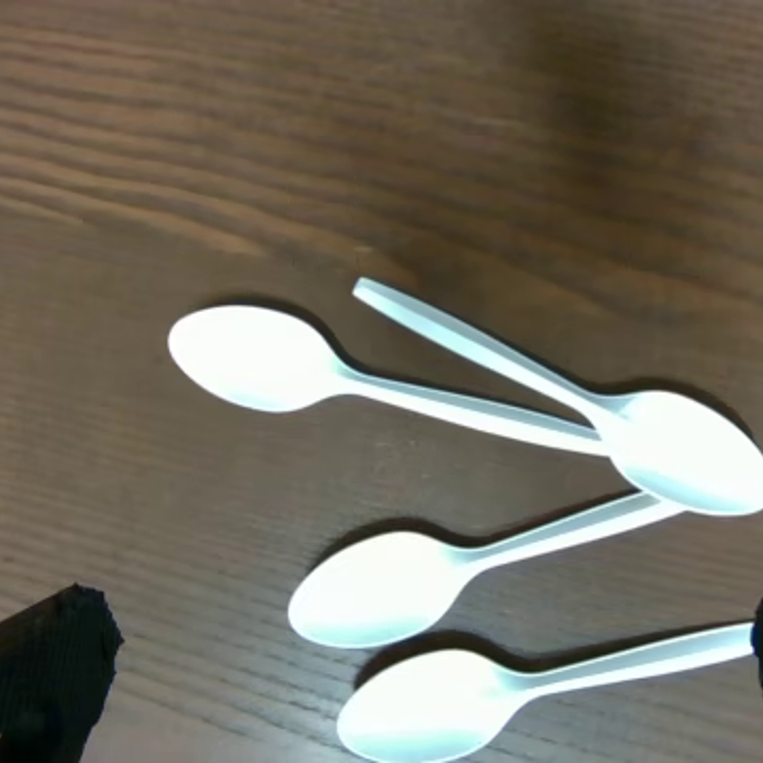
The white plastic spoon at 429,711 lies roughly 17 cm from the fingertips.
